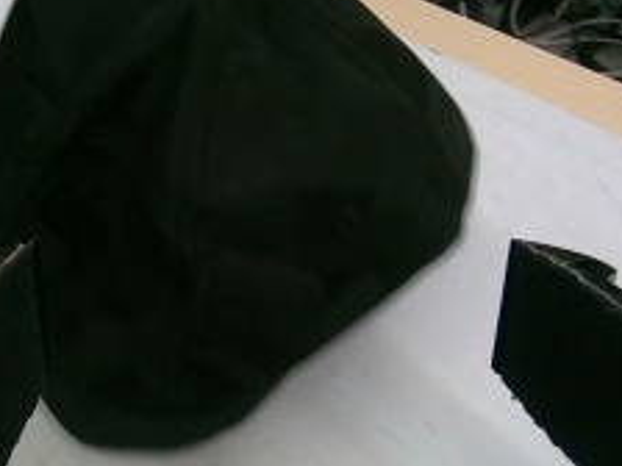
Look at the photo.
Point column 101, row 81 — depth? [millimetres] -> Around 152 millimetres.
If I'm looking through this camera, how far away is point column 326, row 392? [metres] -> Around 0.223 metres.
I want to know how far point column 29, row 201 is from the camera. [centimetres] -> Somewhere near 16.1 centimetres.
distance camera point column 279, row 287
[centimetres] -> The depth is 15.9 centimetres.
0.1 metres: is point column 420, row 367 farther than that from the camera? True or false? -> True.
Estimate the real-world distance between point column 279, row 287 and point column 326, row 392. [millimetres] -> Around 78 millimetres, point to point.
